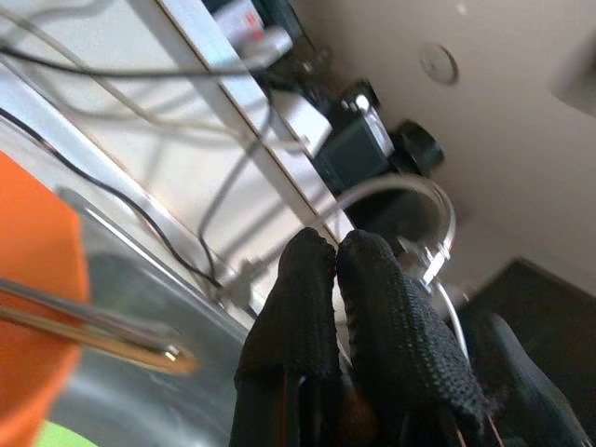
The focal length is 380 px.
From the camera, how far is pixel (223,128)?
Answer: ~51.2 cm
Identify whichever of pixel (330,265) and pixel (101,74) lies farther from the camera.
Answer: pixel (101,74)
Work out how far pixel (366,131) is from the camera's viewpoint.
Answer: ~69.9 cm
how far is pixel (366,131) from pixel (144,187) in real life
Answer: ~40.4 cm
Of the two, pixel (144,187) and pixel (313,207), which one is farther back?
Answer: pixel (313,207)
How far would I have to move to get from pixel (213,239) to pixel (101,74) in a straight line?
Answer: ~28.0 cm
